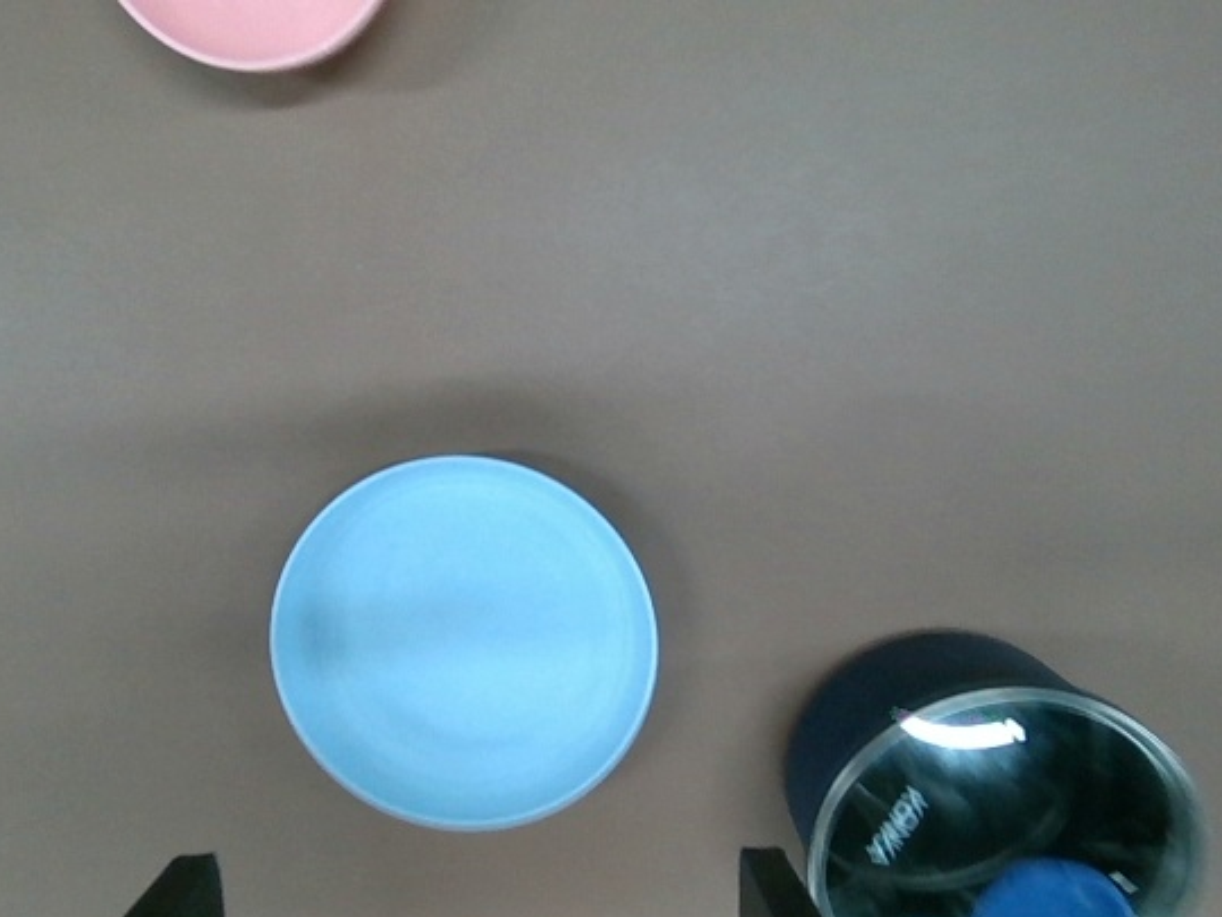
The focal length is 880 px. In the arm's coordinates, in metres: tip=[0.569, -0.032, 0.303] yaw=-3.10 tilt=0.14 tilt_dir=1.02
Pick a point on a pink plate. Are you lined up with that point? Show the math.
Pink plate: pixel (245, 35)
Going straight down, the gripper lands at: (559, 526)
Offset right in the picture ≈ -0.142 m
Offset up in the picture ≈ 0.234 m
Picture right, in the arm's axes = (cos(yaw), sin(yaw)) = (cos(-3.10), sin(-3.10)) = (-0.999, -0.042)
Picture up, in the arm's axes = (-sin(yaw), cos(yaw)) = (0.042, -0.999)
Move = offset right * picture right + offset up * picture up = -0.142 * (-0.999, -0.042) + 0.234 * (0.042, -0.999) = (0.152, -0.228) m
Goal = tip + move = (0.569, -0.032) + (0.152, -0.228) = (0.721, -0.260) m
Length of the move = sqrt(0.152^2 + (-0.228)^2) = 0.274 m
Lined up (within 0.02 m)? 0.274 >= 0.02, so no
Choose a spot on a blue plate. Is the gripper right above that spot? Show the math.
Blue plate: pixel (467, 646)
Going straight down, the gripper lands at: (559, 526)
Offset right in the picture ≈ -0.051 m
Offset up in the picture ≈ -0.068 m
Picture right, in the arm's axes = (cos(yaw), sin(yaw)) = (cos(-3.10), sin(-3.10)) = (-0.999, -0.042)
Picture up, in the arm's axes = (-sin(yaw), cos(yaw)) = (0.042, -0.999)
Move = offset right * picture right + offset up * picture up = -0.051 * (-0.999, -0.042) + (-0.068) * (0.042, -0.999) = (0.048, 0.070) m
Goal = tip + move = (0.569, -0.032) + (0.048, 0.070) = (0.617, 0.038) m
Length of the move = sqrt(0.048^2 + 0.070^2) = 0.085 m
Lined up (within 0.02 m)? 0.085 >= 0.02, so no
